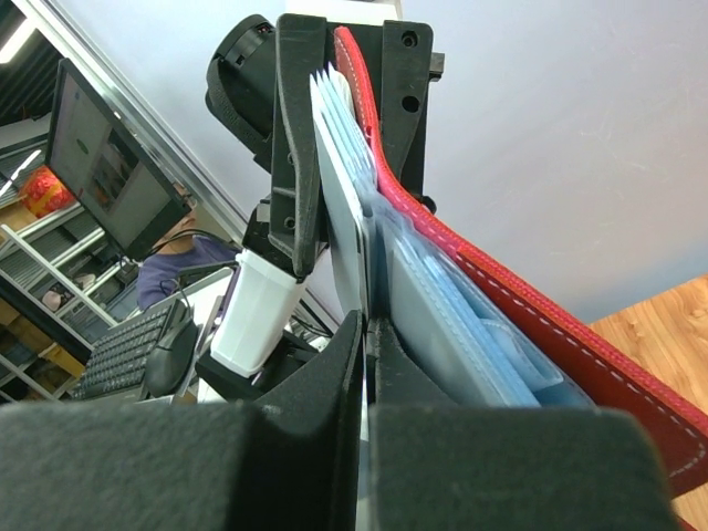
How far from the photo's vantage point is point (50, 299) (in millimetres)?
4064

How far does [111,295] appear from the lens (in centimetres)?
431.1

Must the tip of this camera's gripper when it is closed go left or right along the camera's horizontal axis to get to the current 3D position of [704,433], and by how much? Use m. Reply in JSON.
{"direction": "right", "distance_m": 0.067}

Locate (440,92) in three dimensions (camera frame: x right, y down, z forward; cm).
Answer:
(11.2, -22.3, 60.2)

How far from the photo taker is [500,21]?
549mm

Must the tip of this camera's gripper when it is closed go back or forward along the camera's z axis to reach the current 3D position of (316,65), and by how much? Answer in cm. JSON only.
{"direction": "forward", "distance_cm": 4.8}

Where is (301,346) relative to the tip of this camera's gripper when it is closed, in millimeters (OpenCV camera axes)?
(-63, 73, 393)

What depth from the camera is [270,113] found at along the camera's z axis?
29.1 centimetres

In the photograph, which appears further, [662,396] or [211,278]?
[211,278]

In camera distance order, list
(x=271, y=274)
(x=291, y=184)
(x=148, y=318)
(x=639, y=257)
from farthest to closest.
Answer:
(x=148, y=318) > (x=639, y=257) > (x=271, y=274) > (x=291, y=184)

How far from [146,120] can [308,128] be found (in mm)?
583

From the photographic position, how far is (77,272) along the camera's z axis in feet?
13.808

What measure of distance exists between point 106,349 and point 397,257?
0.812 meters

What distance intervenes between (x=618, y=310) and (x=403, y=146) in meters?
0.657

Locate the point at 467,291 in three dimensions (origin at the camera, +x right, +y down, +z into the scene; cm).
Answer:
(2.7, 0.6, 11.0)

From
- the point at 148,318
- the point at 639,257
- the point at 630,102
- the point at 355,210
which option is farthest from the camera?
the point at 148,318

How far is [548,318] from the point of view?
0.340 ft

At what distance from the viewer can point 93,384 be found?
766mm

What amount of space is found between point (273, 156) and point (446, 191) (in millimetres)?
479

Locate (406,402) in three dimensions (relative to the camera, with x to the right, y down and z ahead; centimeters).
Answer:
(0.9, 2.3, 8.0)

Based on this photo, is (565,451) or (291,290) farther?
(291,290)

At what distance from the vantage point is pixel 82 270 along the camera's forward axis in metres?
4.238

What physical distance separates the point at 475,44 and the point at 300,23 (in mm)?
437

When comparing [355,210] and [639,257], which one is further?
[639,257]

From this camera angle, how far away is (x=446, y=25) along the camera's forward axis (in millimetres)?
564

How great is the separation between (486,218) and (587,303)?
0.705 feet

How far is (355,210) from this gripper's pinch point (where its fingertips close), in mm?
38
